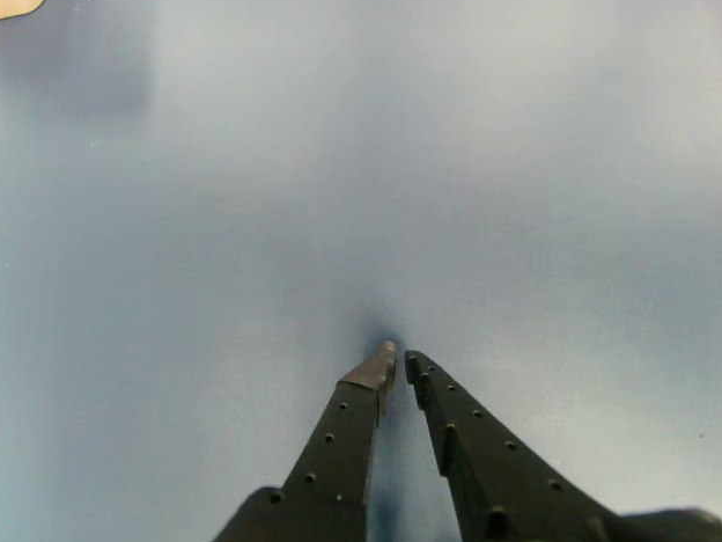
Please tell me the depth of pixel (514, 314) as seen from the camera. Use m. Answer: I'd say 0.136 m.
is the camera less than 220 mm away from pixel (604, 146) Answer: Yes
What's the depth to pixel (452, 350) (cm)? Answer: Its depth is about 13.5 cm.
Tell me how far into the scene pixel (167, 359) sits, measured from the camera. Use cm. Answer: 13.5 cm or so.
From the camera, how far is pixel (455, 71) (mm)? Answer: The camera is 148 mm from pixel (455, 71).
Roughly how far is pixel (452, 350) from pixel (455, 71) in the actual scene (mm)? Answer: They're about 141 mm apart.
